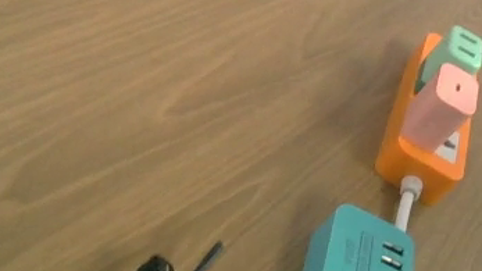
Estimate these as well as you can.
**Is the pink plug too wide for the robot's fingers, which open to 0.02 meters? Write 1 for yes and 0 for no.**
1

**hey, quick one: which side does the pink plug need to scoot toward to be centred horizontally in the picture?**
left

